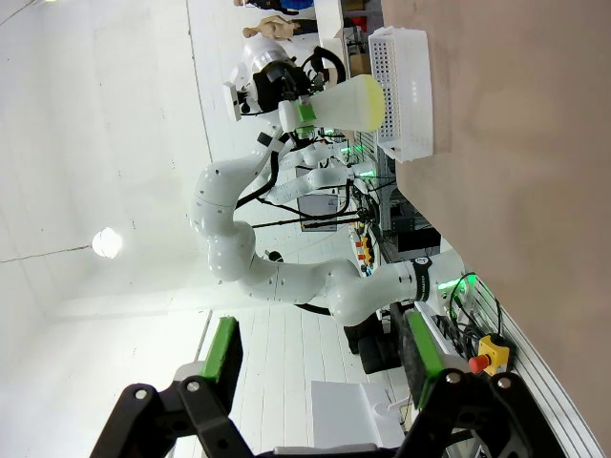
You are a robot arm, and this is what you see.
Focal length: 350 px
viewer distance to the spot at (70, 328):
3.071 m
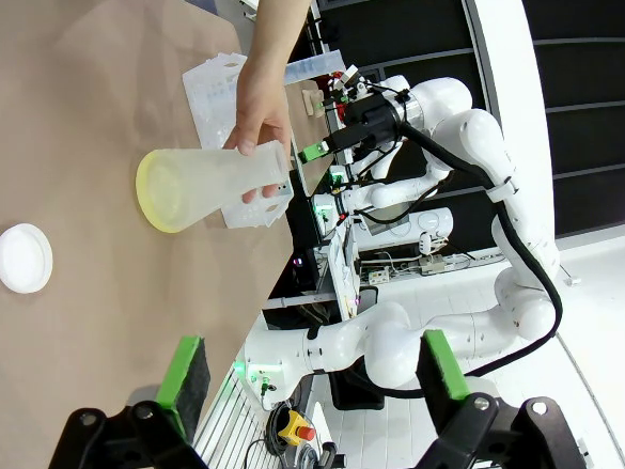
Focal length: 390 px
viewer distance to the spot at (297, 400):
1.094 m
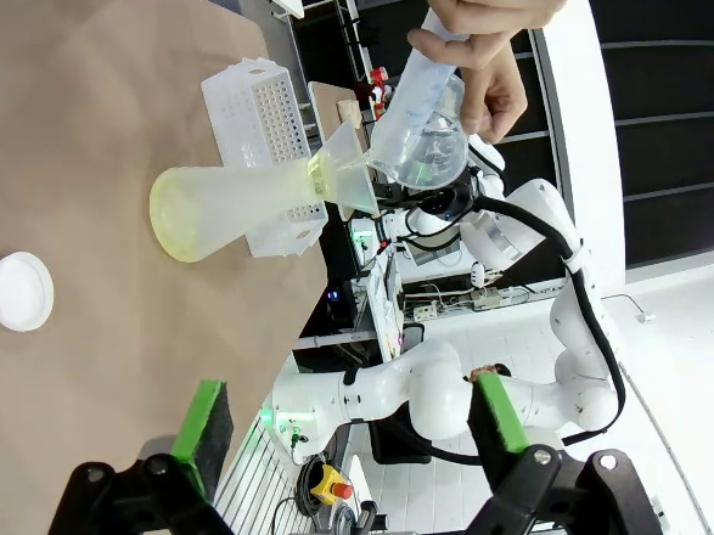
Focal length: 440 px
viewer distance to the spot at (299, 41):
4.047 m
